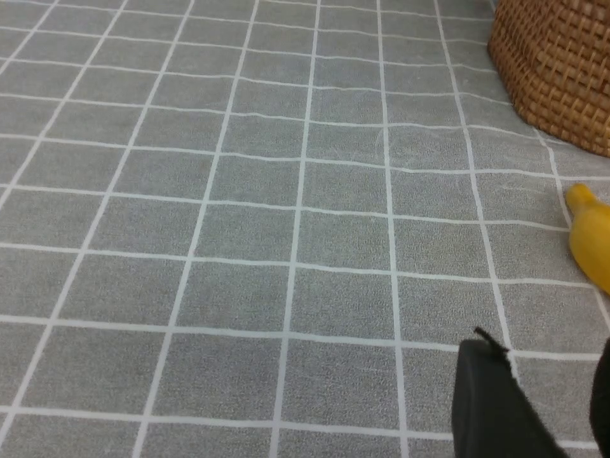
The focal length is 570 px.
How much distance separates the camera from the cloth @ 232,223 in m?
Around 0.28 meters.

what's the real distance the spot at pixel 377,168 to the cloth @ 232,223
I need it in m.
Around 0.09 meters.

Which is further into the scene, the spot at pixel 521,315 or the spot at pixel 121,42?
The spot at pixel 121,42.

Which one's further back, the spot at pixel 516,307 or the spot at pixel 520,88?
The spot at pixel 520,88.

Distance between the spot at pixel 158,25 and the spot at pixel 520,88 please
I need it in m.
Around 0.25 meters.

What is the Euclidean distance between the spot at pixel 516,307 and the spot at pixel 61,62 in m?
Around 0.31 meters.

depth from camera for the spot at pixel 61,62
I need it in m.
Around 0.37 meters.

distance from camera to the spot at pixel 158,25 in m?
Around 0.42 meters.

